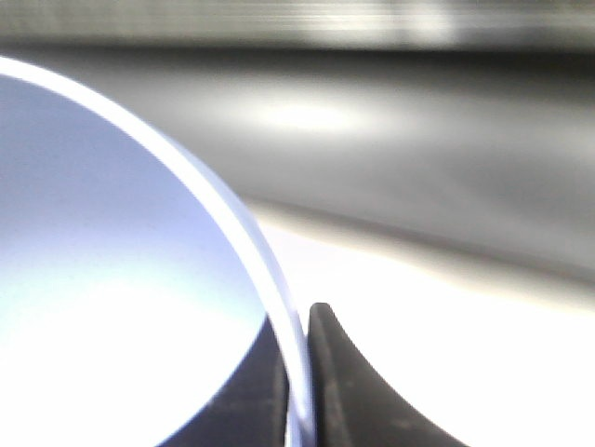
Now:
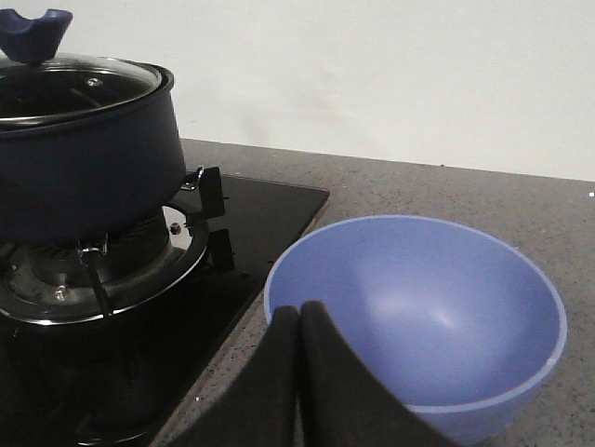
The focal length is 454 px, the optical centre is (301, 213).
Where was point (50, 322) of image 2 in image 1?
out of view
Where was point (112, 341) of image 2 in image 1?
out of view
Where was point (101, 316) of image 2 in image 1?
out of view
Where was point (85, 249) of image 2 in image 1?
out of view
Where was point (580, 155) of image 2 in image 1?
out of view
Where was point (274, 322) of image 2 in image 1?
on the gripper
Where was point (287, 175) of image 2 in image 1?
out of view
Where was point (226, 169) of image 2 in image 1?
out of view
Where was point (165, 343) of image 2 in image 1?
out of view
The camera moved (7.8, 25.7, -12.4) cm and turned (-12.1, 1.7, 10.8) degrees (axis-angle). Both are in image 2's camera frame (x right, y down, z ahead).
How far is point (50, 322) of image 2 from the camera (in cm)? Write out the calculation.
In image 1: out of view, so can't triangulate
Estimated depth ≈ 32.2 cm
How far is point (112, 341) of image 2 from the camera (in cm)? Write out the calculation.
In image 1: out of view, so can't triangulate
Estimated depth ≈ 31.1 cm
